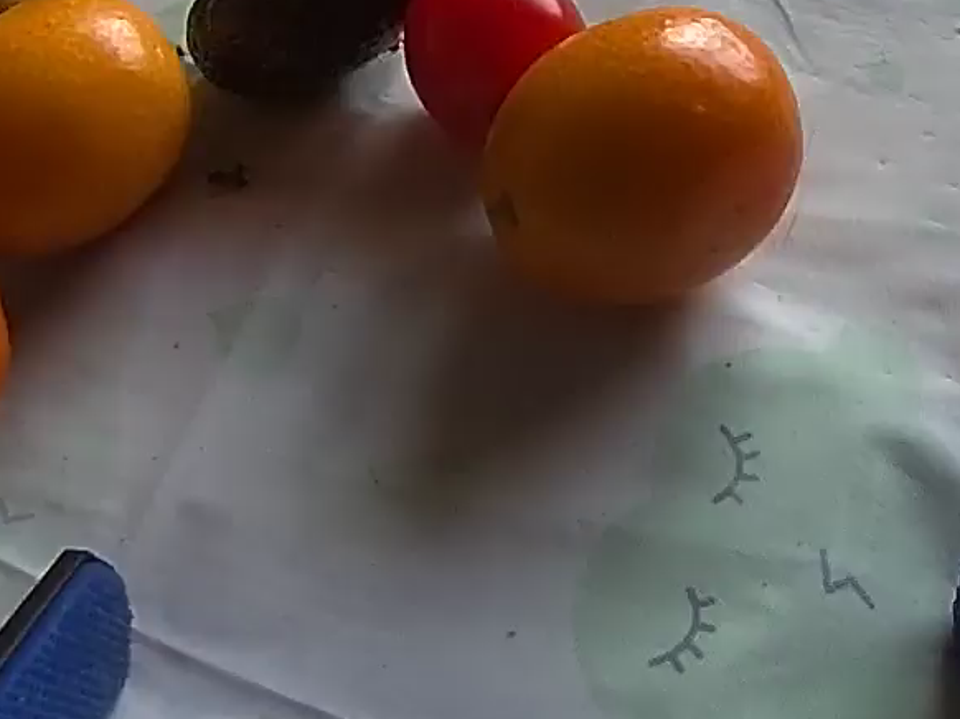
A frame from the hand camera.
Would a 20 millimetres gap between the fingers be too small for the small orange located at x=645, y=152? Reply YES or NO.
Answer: YES
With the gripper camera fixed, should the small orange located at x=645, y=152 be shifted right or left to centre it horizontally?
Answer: left
